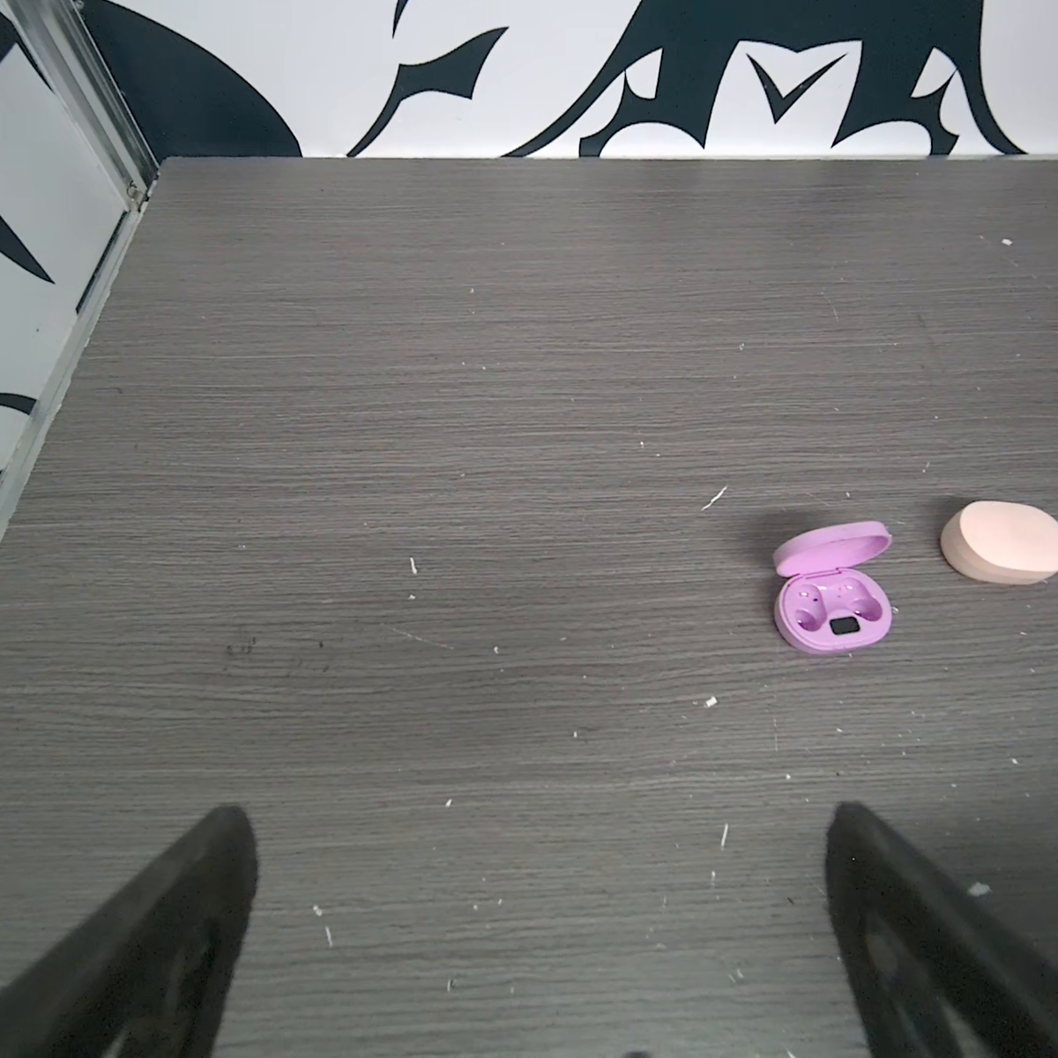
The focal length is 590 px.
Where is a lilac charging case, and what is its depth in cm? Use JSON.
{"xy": [830, 604], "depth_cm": 31.9}
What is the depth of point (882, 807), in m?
0.287
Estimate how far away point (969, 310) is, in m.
0.451
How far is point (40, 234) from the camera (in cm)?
47.7
